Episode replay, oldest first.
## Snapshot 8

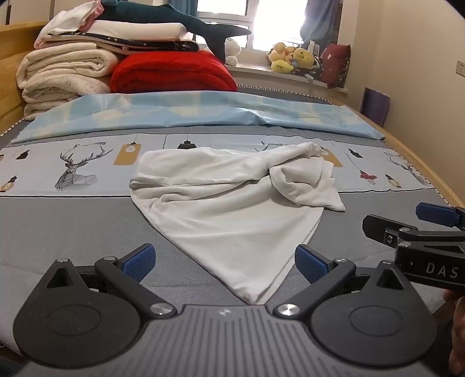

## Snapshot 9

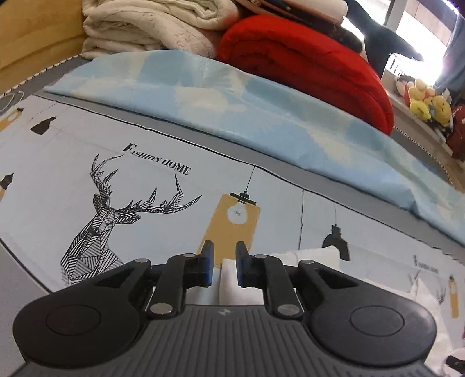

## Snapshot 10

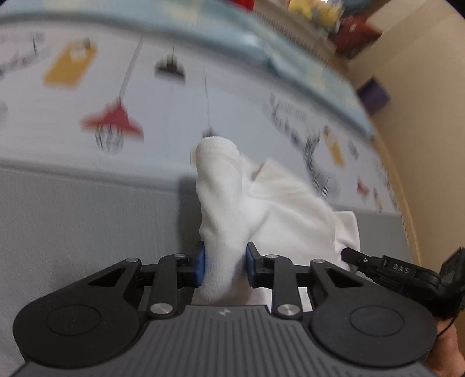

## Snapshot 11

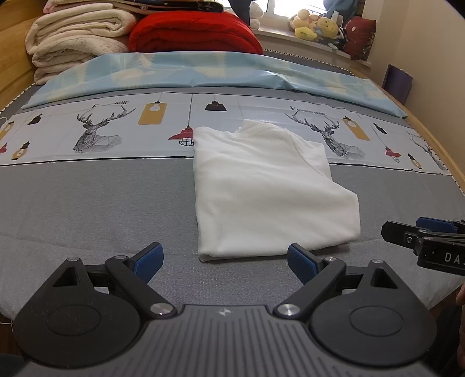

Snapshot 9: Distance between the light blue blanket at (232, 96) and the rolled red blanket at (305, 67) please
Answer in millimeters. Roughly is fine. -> Approximately 203 mm.
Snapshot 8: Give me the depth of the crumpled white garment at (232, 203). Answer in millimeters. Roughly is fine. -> Approximately 416 mm.
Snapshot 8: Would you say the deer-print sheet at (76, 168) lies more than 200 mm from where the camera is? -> Yes.
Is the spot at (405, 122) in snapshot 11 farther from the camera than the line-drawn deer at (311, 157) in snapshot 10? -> Yes.
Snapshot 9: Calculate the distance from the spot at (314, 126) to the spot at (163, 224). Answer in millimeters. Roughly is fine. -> Approximately 428 mm.
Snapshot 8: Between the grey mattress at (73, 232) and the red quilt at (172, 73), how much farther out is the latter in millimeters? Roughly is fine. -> Approximately 458 mm.
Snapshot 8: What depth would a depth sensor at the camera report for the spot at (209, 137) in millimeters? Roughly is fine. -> Approximately 669 mm.
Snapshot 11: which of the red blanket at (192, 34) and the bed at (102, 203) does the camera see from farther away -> The red blanket.
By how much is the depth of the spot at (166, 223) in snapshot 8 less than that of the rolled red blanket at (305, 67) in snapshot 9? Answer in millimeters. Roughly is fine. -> 83 mm.
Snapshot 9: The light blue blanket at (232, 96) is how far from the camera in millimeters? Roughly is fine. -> Approximately 473 mm.
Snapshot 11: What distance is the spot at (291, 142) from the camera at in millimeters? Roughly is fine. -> Approximately 379 mm.
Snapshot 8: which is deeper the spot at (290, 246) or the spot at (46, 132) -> The spot at (46, 132).
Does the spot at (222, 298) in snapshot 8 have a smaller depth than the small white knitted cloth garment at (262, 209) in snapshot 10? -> No.
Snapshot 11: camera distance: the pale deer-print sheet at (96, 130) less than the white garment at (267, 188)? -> No.
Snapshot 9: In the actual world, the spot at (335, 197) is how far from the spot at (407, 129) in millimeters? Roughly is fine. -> Approximately 962 mm.
